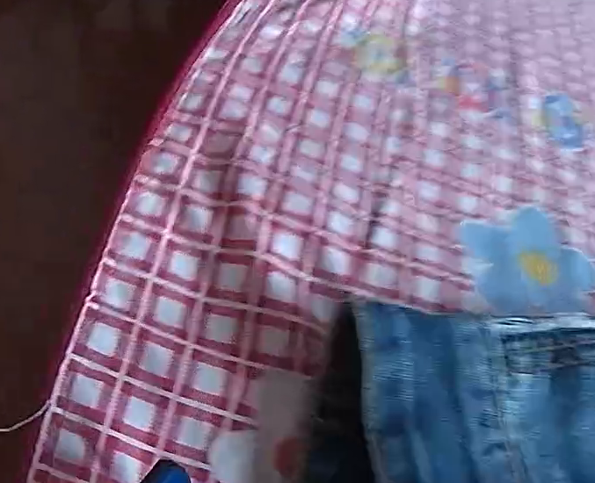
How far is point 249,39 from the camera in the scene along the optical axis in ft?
0.749

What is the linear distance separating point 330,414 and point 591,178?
0.567 feet

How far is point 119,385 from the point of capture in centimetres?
14.3

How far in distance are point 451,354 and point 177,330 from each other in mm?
82

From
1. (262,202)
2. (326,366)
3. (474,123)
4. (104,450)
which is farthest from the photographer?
(474,123)

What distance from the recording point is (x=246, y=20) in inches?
9.32

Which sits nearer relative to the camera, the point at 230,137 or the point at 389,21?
the point at 230,137

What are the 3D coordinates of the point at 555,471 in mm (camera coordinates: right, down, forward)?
(76, 68, 138)

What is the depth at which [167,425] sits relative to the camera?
0.140 metres

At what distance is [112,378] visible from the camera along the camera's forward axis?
14.4 centimetres

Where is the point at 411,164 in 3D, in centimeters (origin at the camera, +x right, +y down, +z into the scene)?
(4.4, -3.1, 20.8)

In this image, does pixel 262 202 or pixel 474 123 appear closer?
pixel 262 202

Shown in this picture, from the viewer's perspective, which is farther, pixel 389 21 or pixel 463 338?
pixel 389 21

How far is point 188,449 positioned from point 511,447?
9.3 cm

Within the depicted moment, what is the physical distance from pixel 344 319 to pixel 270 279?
2.6 centimetres

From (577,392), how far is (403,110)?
135 mm

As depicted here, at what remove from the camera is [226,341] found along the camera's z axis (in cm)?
15.6

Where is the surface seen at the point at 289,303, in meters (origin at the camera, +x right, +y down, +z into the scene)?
(-0.003, 0.019, 0.166)

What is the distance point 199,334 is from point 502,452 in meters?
0.095

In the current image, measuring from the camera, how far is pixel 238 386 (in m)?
0.149

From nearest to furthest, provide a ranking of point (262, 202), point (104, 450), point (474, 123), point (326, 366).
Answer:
point (104, 450)
point (326, 366)
point (262, 202)
point (474, 123)

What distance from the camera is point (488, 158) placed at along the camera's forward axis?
0.220 m

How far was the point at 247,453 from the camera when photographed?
140 millimetres
